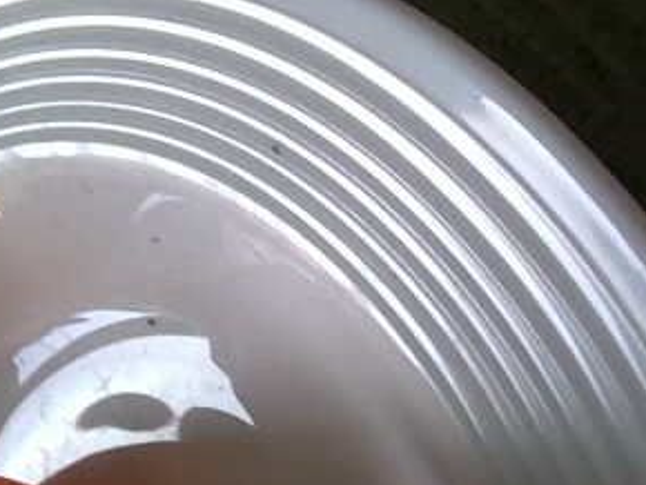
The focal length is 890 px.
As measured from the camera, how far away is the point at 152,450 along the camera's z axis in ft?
0.438

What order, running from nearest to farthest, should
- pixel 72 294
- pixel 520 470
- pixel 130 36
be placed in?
1. pixel 520 470
2. pixel 130 36
3. pixel 72 294

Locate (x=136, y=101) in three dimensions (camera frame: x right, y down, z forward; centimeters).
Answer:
(-2.1, -1.6, 10.6)

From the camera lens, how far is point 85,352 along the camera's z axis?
13.9 centimetres

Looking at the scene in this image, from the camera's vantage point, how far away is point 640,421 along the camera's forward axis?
7.1cm

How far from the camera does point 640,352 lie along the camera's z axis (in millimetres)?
70

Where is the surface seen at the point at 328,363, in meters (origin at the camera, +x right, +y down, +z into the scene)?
(0.001, 0.015, 0.107)

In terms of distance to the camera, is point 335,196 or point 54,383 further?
point 54,383

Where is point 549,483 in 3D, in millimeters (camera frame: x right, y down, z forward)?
(21, 22, 79)

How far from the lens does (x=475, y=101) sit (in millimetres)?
76

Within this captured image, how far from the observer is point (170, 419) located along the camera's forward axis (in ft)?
0.431

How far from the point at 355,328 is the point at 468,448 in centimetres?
1.9

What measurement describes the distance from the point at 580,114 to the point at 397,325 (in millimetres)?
38

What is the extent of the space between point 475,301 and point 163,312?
59mm

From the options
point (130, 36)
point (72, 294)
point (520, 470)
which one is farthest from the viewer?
point (72, 294)

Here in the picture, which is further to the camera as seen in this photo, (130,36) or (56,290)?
(56,290)

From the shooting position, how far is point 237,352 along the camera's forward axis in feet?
0.399

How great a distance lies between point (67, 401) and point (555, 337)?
0.091 meters

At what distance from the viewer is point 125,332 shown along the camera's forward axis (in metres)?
0.133

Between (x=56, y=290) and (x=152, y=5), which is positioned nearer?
(x=152, y=5)

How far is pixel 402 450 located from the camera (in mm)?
100

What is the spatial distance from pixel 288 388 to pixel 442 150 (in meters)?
0.049

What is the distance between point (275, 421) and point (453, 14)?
0.059 m
